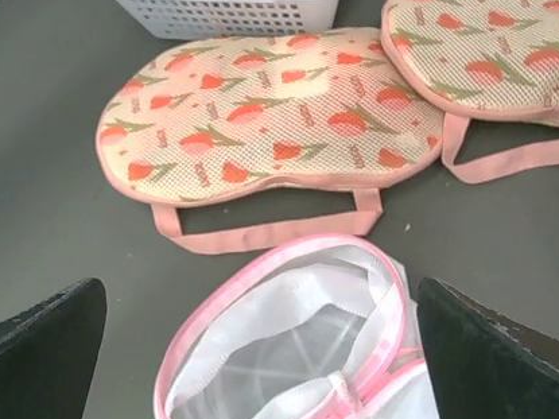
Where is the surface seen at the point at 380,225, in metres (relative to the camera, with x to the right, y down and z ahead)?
(0.083, 0.013, 0.436)

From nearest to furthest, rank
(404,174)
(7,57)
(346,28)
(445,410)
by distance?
1. (445,410)
2. (404,174)
3. (346,28)
4. (7,57)

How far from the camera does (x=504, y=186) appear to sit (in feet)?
1.420

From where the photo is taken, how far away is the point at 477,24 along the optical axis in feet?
1.476

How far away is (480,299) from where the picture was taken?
15.61 inches

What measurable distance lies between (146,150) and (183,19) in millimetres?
146

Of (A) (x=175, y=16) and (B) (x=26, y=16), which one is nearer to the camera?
(A) (x=175, y=16)

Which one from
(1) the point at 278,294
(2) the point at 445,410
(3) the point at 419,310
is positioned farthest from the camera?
(1) the point at 278,294

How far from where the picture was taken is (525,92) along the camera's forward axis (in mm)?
418

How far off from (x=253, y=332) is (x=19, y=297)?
236 mm

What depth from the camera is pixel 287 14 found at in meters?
0.470

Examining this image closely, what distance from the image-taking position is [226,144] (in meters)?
0.432

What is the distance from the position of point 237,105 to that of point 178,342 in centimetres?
20.5

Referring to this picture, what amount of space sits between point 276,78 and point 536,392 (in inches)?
15.77

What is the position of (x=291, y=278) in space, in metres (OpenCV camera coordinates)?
(0.009, 0.049, 0.379)

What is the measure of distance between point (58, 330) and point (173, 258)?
1.130ft

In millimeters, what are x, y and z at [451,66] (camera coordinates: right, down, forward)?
(140, -116, 431)

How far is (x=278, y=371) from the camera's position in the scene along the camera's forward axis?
0.389 meters

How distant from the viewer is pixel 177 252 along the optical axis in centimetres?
45.6

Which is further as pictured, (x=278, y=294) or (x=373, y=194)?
(x=373, y=194)

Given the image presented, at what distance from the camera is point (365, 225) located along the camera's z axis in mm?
426

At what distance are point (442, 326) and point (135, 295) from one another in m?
0.358

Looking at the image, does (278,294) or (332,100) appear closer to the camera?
(278,294)
